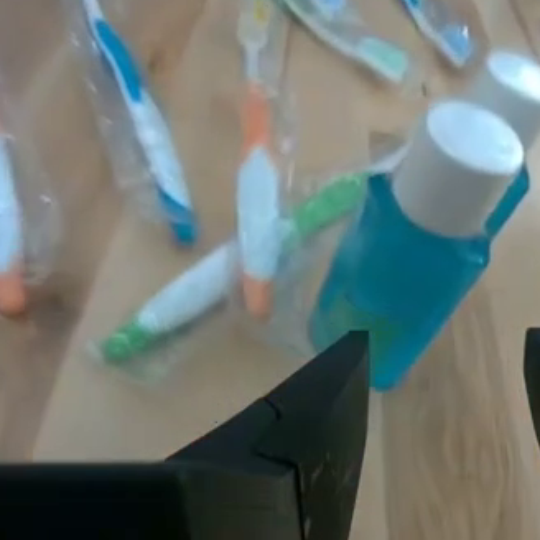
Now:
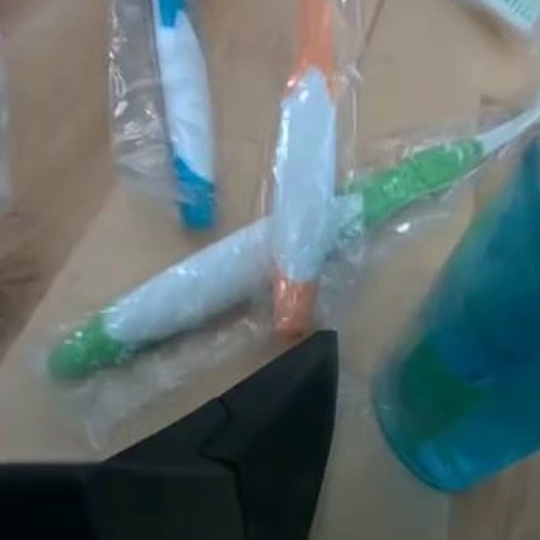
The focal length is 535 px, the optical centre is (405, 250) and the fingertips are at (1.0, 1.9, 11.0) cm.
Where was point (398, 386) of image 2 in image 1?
[326, 323]
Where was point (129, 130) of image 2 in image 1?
[127, 179]
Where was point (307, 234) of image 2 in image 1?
[263, 249]
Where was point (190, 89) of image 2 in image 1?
[163, 148]
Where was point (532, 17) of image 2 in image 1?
[400, 69]
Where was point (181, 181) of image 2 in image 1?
[170, 211]
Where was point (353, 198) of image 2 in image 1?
[289, 222]
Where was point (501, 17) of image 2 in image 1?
[377, 71]
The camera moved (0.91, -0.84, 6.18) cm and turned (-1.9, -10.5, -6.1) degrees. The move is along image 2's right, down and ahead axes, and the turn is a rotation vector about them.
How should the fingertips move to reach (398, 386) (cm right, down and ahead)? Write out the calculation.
In image 1: (326, 323)
Lens distortion: small
Corrected for the turn = (326, 323) rotated by (1.9, 10.5, 6.1) degrees = (418, 301)
Parallax in y = 301 - 386 = -85 px
Pixels from centre = 301 - 250 = 51 px
Depth = (focal length · move down - pixels from centre · move ahead) / parallax = (535 · (-0.84) - 51 · 6.18) / (-85) = (-449.4 - 315.18) / (-85) = -764.58 / (-85) = 9.0 cm
Right of the camera = (x - centre x) · depth / focal length = (398 - 405) · 9.0 / 535 = -0.1 cm
Down from the camera = (y - centre y) · depth / focal length = (386 - 250) · 9.0 / 535 = 2.3 cm
From the fingertips = (right, down, depth) - fingertips = (-0.1, 2.3, 9.0) - (1.0, 1.9, 11.0) = (-1.1, 0.4, -2.0) cm
Between the fingers? yes
